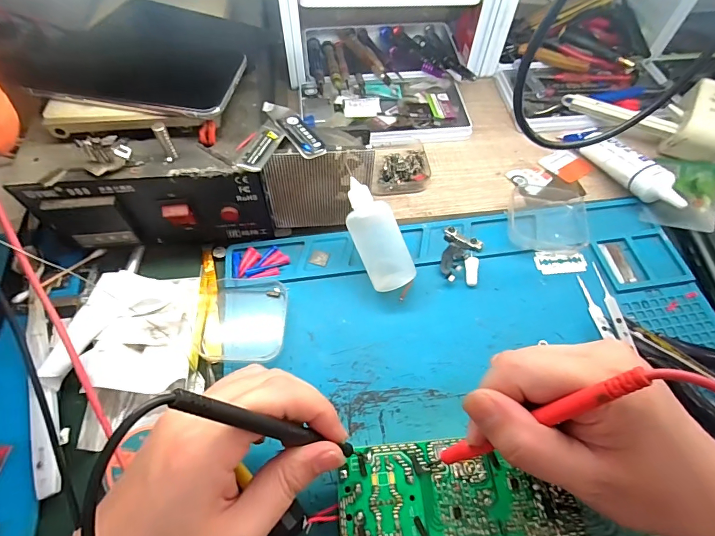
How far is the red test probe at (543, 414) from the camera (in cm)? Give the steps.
Edges: (441, 461), (646, 373)
Physical span ≈ 10.5 cm
Span in pixels = √((646 - 441)² + (461 - 373)²) = 223 px
Focal length ≈ 390 px
Distance = focal length · physical span / span in pixels = 390 · 10.5 / 223 = 18.4 cm
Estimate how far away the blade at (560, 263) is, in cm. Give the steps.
Edges: (534, 263), (587, 263)
Physical span ≈ 4.4 cm
Span in pixels = 587 - 534 = 53 px
Distance = focal length · physical span / span in pixels = 390 · 4.4 / 53 = 32.4 cm
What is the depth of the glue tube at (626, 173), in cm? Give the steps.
Edges: (591, 145), (687, 206)
Physical span ≈ 10.7 cm
Span in pixels = √((687 - 591)² + (206 - 145)²) = 114 px
Distance = focal length · physical span / span in pixels = 390 · 10.7 / 114 = 36.6 cm
